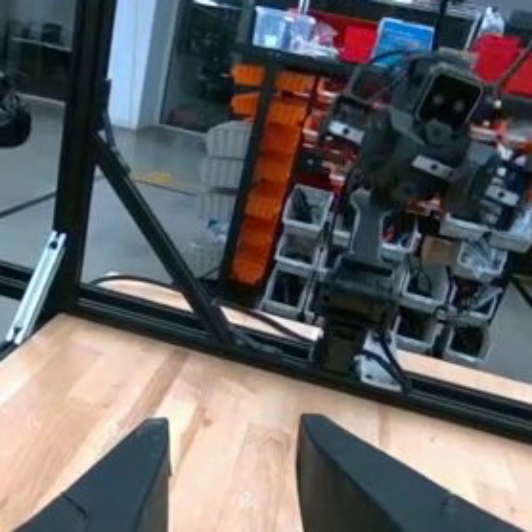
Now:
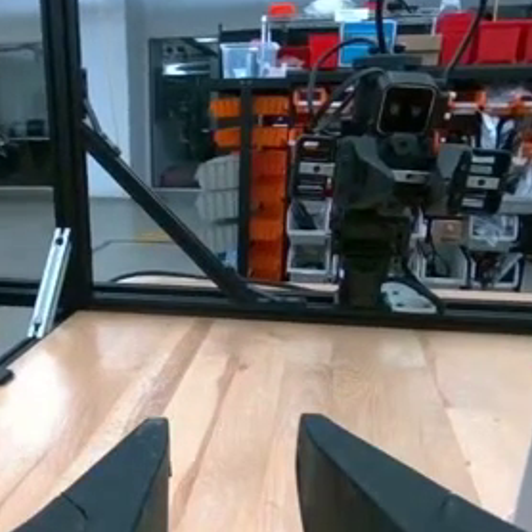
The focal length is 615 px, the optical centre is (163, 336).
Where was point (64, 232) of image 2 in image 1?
[59, 236]
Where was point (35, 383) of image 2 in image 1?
[5, 405]
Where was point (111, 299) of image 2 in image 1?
[95, 309]
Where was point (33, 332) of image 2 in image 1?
[12, 336]
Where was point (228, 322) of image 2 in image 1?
[203, 358]
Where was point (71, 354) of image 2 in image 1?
[45, 373]
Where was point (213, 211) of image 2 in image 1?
[214, 177]
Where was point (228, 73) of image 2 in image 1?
[258, 38]
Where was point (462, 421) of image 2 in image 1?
hidden
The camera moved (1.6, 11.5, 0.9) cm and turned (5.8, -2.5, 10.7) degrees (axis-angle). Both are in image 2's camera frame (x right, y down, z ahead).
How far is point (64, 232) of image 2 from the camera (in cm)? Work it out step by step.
Same point in image 1: (59, 236)
Lens distortion: small
Corrected for the turn = (59, 236) rotated by (-5.8, 2.5, -10.7) degrees = (76, 317)
Parallax in y = 317 − 232 = 85 px
Pixels from centre = 317 − 336 = -19 px
Depth = (focal length × move down − pixels from centre × move ahead) ÷ parallax = (615 × 11.5 − (-19) × 0.9) ÷ 85 = (7072.5 − (-17.1)) ÷ 85 = 7089.6 ÷ 85 = 83.4 cm
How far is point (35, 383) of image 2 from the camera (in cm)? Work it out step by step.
Same point in image 1: (5, 405)
Lens distortion: small
Corrected for the turn = (5, 405) rotated by (-5.8, 2.5, -10.7) degrees = (52, 494)
Parallax in y = 494 − 383 = 111 px
Pixels from centre = 494 − 336 = 158 px
Depth = (focal length × move down − pixels from centre × move ahead) ÷ parallax = (615 × 11.5 − 158 × 0.9) ÷ 111 = (7072.5 − 142.2) ÷ 111 = 6930.3 ÷ 111 = 62.4 cm
